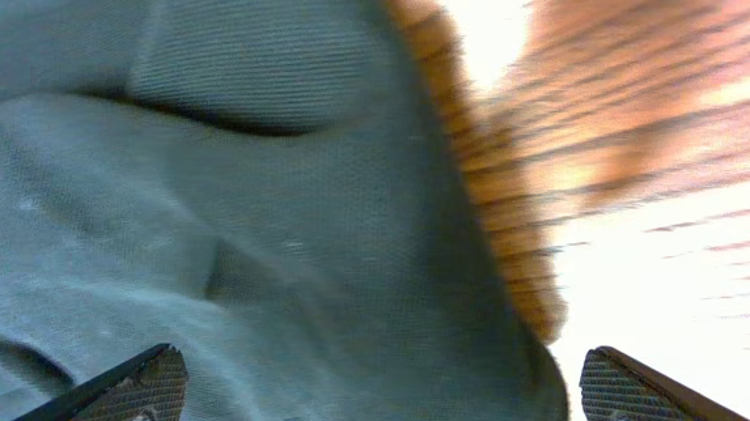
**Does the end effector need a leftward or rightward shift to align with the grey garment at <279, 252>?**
left

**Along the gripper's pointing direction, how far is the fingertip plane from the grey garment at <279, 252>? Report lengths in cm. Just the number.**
3.6

